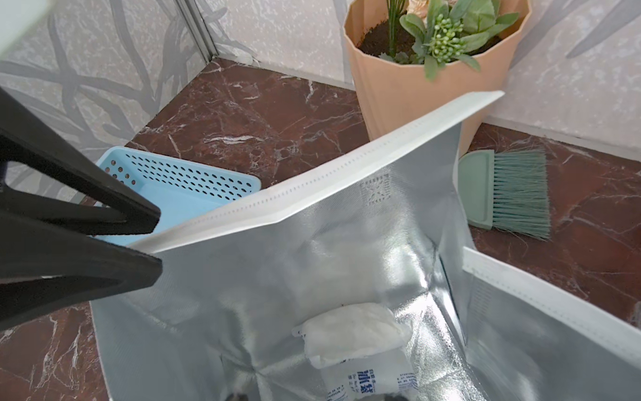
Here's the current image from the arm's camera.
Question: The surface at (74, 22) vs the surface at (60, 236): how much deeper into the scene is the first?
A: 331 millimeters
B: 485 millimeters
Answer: B

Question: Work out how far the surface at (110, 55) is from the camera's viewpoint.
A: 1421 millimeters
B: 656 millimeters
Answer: B

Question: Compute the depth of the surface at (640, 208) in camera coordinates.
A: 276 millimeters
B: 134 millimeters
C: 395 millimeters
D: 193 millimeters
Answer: C

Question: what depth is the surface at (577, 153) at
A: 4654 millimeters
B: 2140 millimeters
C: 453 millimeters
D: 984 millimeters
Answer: C

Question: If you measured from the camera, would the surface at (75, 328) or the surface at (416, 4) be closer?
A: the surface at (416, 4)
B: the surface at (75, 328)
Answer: A

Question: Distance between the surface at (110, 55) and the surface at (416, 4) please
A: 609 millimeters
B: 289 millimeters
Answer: A

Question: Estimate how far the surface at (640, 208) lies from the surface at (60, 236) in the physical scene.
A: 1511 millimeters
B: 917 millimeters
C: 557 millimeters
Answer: C

